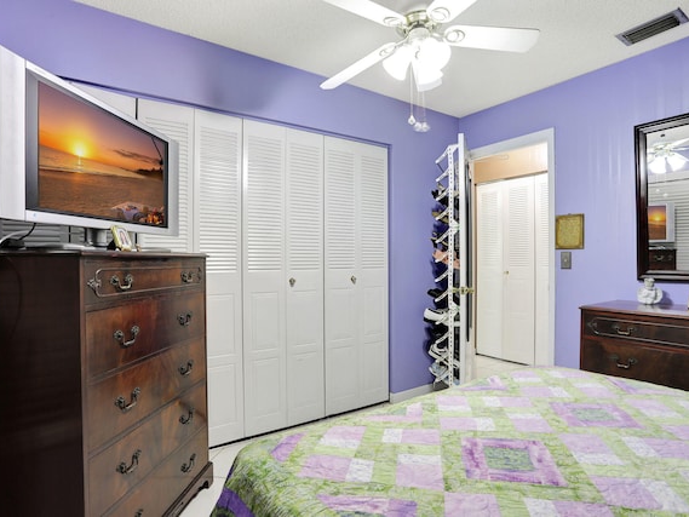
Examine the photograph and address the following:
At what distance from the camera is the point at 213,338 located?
8.44 feet

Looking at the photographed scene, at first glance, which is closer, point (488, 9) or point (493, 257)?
point (488, 9)

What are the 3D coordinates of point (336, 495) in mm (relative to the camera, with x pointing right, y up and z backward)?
(-17, -503, -852)

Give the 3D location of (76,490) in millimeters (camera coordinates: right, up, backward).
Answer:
(-834, -725, -1275)

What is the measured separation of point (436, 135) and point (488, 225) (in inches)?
62.1

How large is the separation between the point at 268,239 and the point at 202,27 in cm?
132

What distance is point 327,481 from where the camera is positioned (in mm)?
911

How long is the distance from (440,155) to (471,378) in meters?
2.05

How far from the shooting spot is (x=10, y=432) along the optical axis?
136 centimetres

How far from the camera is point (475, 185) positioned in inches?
197

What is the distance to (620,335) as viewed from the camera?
2358 mm

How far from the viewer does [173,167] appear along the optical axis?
7.29ft

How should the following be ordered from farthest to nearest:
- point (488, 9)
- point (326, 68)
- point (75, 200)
point (326, 68), point (488, 9), point (75, 200)

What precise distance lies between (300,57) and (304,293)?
5.34 feet

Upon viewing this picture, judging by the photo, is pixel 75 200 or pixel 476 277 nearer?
pixel 75 200

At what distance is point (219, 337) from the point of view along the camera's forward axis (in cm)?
259

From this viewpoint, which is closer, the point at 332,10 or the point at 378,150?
the point at 332,10

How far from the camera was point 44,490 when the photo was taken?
51.9 inches

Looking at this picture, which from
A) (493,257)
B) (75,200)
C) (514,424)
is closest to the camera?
(514,424)

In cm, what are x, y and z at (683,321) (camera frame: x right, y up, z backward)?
(182, -34, -211)

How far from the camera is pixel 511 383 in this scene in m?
1.55

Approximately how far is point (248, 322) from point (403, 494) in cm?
201

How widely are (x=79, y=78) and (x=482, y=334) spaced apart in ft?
14.9
